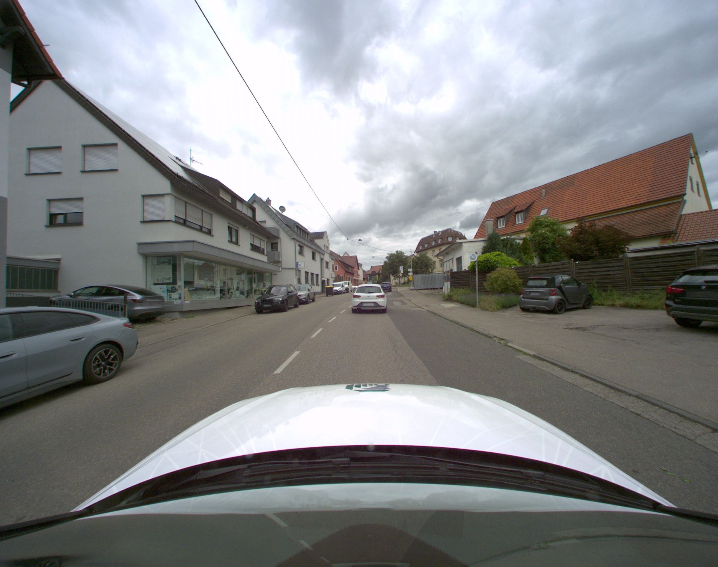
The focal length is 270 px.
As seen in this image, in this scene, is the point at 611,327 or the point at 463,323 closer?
the point at 611,327

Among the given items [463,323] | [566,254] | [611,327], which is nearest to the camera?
[611,327]

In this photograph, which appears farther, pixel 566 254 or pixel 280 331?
pixel 566 254

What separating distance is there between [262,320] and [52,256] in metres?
11.9

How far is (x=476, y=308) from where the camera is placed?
13150mm

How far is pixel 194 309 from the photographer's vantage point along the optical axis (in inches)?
573

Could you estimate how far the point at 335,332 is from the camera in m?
8.18

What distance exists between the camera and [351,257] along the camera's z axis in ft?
254

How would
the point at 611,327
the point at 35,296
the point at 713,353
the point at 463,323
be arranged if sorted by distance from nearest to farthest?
the point at 713,353, the point at 611,327, the point at 463,323, the point at 35,296

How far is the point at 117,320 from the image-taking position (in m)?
5.34

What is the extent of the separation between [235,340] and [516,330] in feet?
26.7

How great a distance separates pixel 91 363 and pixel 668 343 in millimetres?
11166

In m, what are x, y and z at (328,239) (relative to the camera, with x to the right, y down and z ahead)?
(-6.45, -7.73, 49.14)

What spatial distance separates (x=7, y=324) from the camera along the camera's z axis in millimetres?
3833

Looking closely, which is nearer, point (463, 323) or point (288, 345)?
point (288, 345)

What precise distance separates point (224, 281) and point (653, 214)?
34062 mm

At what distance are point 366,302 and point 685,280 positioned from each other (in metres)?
9.77

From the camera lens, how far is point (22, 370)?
367 centimetres

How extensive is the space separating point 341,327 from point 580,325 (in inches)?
283

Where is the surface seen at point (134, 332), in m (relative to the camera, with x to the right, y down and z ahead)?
(-4.75, 1.04, 5.57)

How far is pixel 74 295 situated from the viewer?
1159 centimetres

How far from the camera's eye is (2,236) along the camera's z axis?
673 centimetres

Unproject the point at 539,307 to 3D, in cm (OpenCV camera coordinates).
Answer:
(697, 100, 1069)
